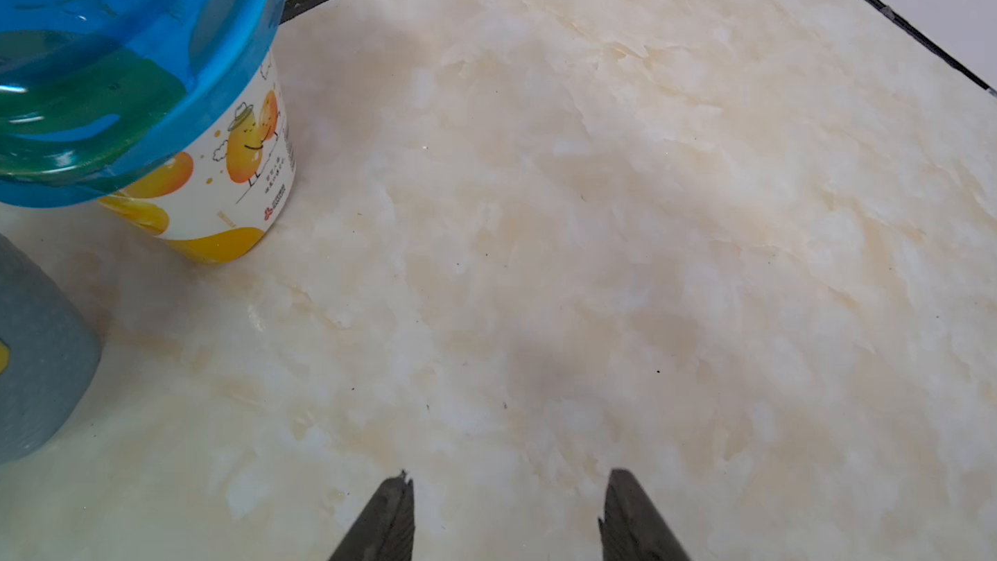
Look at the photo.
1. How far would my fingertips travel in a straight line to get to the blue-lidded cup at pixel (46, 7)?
14.4 cm
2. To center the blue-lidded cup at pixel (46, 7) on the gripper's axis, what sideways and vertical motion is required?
left 10.3 cm, then up 8.5 cm
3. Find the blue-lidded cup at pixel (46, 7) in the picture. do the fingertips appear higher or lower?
lower
